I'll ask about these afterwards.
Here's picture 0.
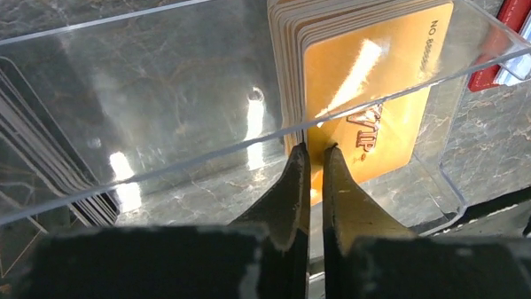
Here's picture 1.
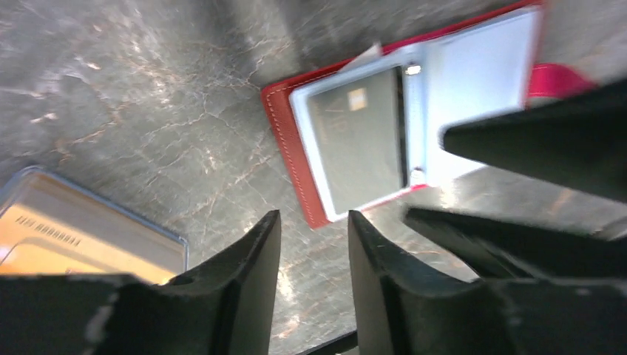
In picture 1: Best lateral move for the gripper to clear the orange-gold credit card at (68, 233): right.
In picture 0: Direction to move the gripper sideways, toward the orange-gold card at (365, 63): right.
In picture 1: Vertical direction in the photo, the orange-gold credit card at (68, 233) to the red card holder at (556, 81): up.
